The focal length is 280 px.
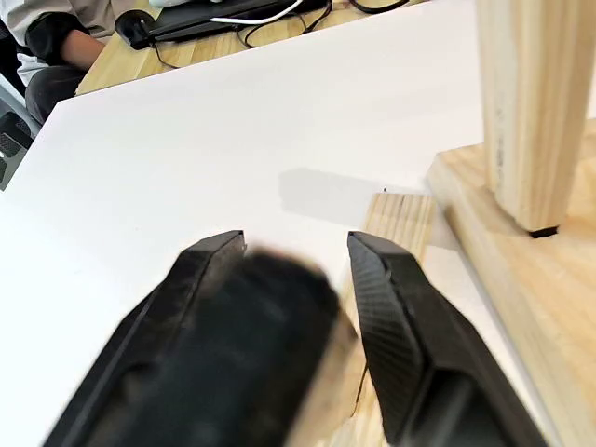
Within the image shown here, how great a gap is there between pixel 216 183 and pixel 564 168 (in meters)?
0.228

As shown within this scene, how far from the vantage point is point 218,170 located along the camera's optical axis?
0.262m

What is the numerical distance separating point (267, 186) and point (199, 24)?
34.8cm

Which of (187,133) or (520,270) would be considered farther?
(187,133)

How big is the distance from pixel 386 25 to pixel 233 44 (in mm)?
212

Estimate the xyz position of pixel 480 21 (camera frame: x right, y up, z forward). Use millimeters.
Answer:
(62, 70, 94)

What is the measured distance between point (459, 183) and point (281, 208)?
121 millimetres

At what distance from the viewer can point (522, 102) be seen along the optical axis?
0.096 meters

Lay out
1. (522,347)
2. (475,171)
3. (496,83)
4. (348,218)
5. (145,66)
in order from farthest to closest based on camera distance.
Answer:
(145,66)
(348,218)
(475,171)
(522,347)
(496,83)

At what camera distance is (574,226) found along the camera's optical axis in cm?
13.7

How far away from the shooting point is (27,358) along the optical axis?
20.3 cm

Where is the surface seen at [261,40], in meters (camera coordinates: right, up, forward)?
(-0.048, 0.261, 0.389)

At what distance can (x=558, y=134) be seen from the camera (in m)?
0.099

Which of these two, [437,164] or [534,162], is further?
[437,164]

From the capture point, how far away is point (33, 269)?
24.9 centimetres

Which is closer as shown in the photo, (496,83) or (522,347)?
(496,83)

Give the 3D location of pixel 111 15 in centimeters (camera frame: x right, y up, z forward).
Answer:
(-50.6, 58.9, 76.3)

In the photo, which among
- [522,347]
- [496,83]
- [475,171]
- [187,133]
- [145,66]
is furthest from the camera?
[145,66]

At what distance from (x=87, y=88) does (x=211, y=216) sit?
0.400 metres

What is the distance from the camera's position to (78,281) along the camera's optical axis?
230 mm

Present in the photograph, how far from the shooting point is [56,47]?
68.5 centimetres

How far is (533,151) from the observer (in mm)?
106

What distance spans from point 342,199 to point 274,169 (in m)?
0.070
